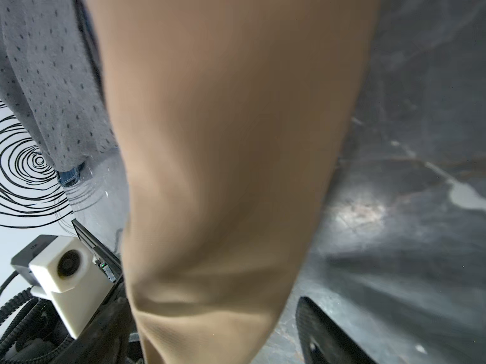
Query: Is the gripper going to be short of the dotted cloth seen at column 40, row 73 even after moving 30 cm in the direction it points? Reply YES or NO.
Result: NO
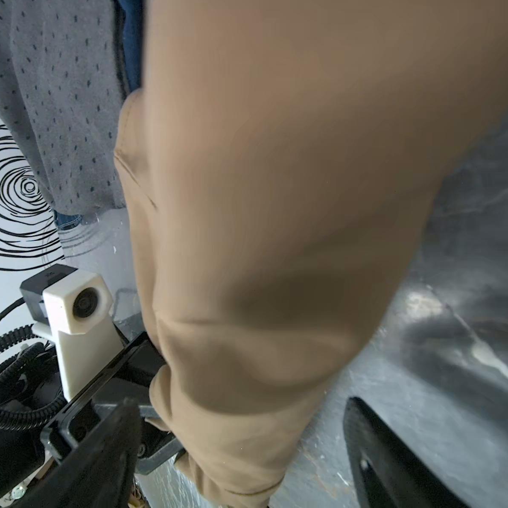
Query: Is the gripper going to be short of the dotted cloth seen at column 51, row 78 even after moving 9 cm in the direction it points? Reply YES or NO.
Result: YES
